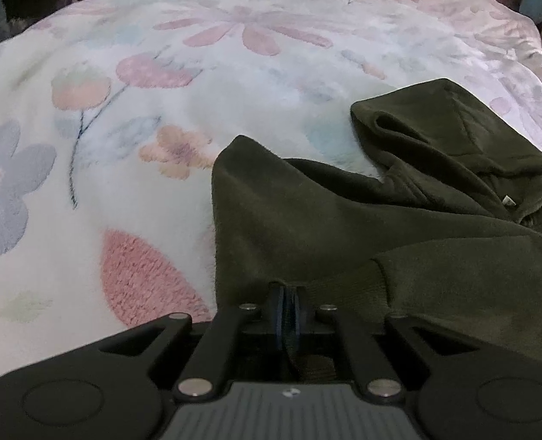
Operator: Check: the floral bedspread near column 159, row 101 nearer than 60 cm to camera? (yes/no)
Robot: Yes
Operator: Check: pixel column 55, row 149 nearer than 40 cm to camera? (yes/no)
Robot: Yes
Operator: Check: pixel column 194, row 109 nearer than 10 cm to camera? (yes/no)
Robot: No
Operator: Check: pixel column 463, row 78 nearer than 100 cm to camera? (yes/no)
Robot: Yes
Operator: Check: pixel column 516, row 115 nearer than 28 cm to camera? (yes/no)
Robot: No
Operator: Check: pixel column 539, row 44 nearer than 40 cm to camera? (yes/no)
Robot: No
